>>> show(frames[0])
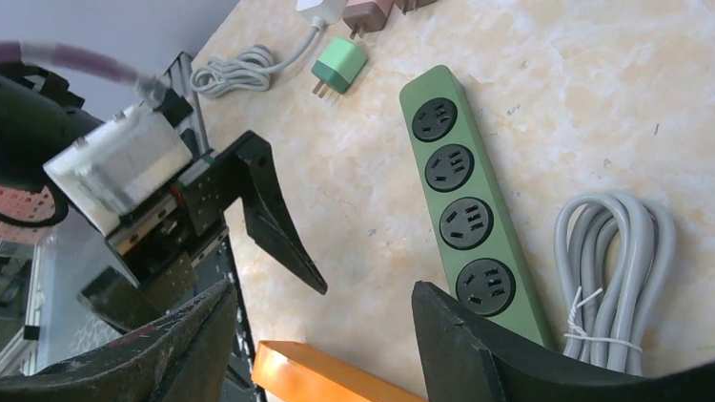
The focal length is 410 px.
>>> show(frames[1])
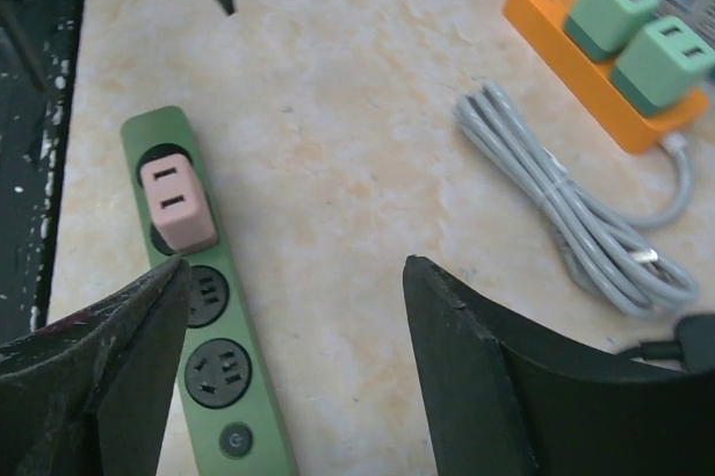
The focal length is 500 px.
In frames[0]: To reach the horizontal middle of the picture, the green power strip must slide left.
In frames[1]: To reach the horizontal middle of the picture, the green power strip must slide right.
